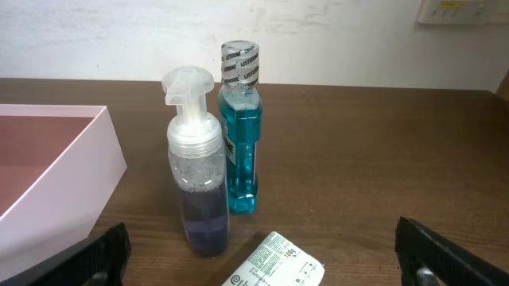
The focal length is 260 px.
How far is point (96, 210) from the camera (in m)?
0.280
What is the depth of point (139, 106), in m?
0.494
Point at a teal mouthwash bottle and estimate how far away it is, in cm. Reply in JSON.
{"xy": [239, 96], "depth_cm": 21.4}
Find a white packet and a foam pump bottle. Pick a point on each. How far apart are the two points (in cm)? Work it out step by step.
White packet: pixel (278, 265), depth ≈ 20.7 cm
Foam pump bottle: pixel (195, 138), depth ≈ 18.2 cm
Gap in the image plane ≈ 11.9 cm
Depth gap = 20.7 − 18.2 = 2.5 cm
Total distance = √(gap in the image plane² + depth gap²) = √(11.9² + 2.5²) = 12.2 cm
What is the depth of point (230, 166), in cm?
25.0
